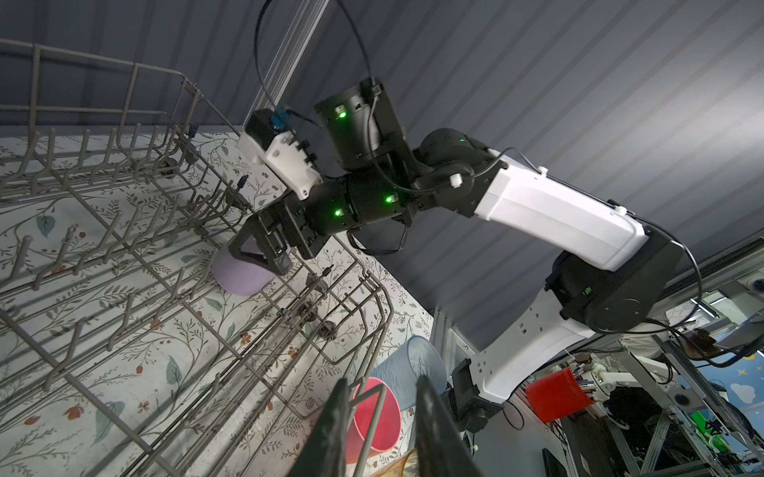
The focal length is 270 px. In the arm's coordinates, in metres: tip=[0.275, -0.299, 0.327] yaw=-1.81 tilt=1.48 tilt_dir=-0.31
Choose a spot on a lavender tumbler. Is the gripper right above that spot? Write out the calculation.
Lavender tumbler: pixel (242, 277)
Going straight down, the gripper lands: below the picture
Gap right in the picture: about -0.062 m
Gap up in the picture: about 0.217 m
Picture right, in the arm's axes = (cos(yaw), sin(yaw)) = (cos(-1.81), sin(-1.81)) = (-0.237, -0.972)
Picture up, in the arm's axes = (-sin(yaw), cos(yaw)) = (0.972, -0.237)
Move = gap right * picture right + gap up * picture up = -0.062 * (-0.237, -0.972) + 0.217 * (0.972, -0.237) = (0.226, 0.009) m
Target = tip + move = (0.275, -0.299) + (0.226, 0.009) = (0.501, -0.290) m
Length of the move = sqrt(0.226^2 + 0.009^2) = 0.226 m
Lined up (within 0.02 m)? 0.226 >= 0.02, so no
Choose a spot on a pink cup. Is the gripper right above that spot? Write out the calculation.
Pink cup: pixel (388, 428)
Going straight down, the gripper lands: below the picture
Gap right in the picture: about 0.188 m
Gap up in the picture: about 0.116 m
Picture right, in the arm's axes = (cos(yaw), sin(yaw)) = (cos(-1.81), sin(-1.81)) = (-0.237, -0.972)
Picture up, in the arm's axes = (-sin(yaw), cos(yaw)) = (0.972, -0.237)
Move = gap right * picture right + gap up * picture up = 0.188 * (-0.237, -0.972) + 0.116 * (0.972, -0.237) = (0.068, -0.210) m
Target = tip + move = (0.275, -0.299) + (0.068, -0.210) = (0.343, -0.509) m
Length of the move = sqrt(0.068^2 + (-0.210)^2) = 0.221 m
Lined up (within 0.02 m)? 0.221 >= 0.02, so no
